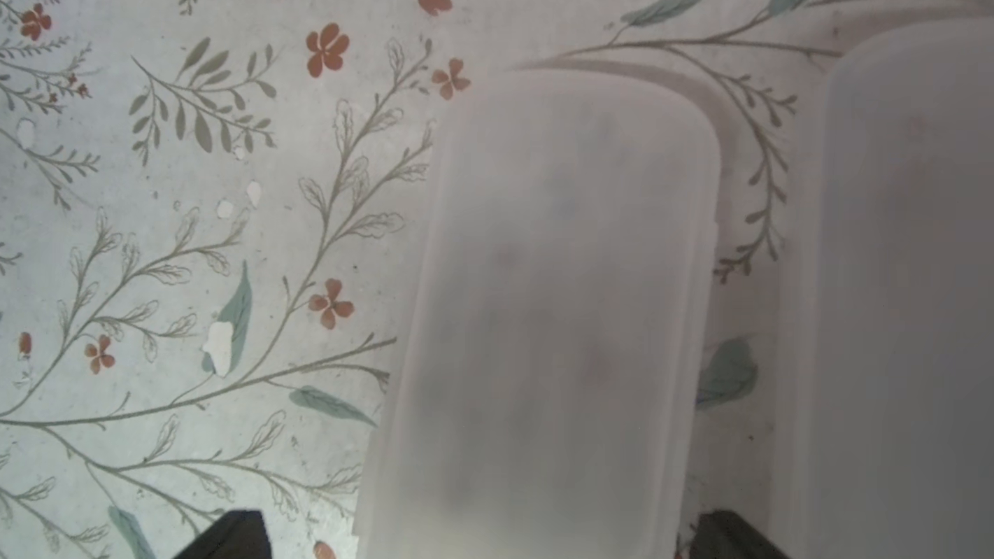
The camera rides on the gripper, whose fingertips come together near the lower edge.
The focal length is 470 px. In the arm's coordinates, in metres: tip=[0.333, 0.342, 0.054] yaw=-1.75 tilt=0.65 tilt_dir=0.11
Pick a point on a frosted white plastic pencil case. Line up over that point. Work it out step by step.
Frosted white plastic pencil case: pixel (548, 334)
Going straight down, the gripper lands at: (510, 488)
Error right in the image ≈ 0.011 m
Error up in the image ≈ 0.040 m
Image right, in the arm's axes = (cos(yaw), sin(yaw)) = (cos(-1.75), sin(-1.75)) = (-0.178, -0.984)
Image up, in the arm's axes = (-sin(yaw), cos(yaw)) = (0.984, -0.178)
Move = error right × image right + error up × image up = 0.011 × (-0.178, -0.984) + 0.040 × (0.984, -0.178) = (0.037, -0.018) m
Target = tip + move = (0.333, 0.342) + (0.037, -0.018) = (0.370, 0.324) m
Length of the move = √(0.037² + (-0.018)²) = 0.041 m
Already lined up (within 0.02 m)? 0.041 ≥ 0.02, so no
